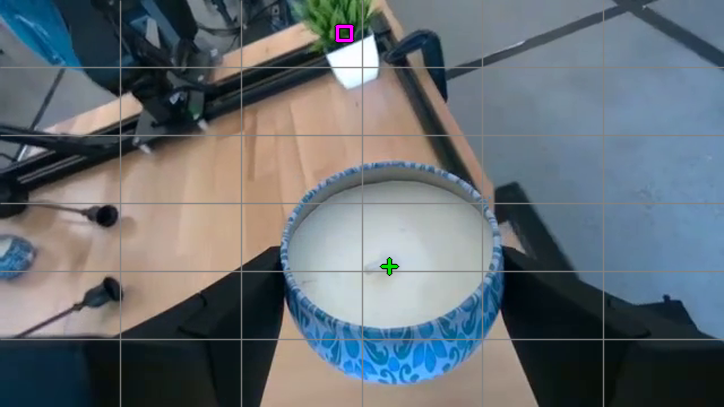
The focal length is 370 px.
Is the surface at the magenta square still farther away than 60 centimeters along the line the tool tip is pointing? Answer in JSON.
{"result": false}
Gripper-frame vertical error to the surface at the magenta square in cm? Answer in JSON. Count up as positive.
{"up_cm": 9.1}
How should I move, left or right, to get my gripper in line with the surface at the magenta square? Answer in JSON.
{"result": "left"}
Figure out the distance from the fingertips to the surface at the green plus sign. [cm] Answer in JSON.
{"result_cm": 1.2}
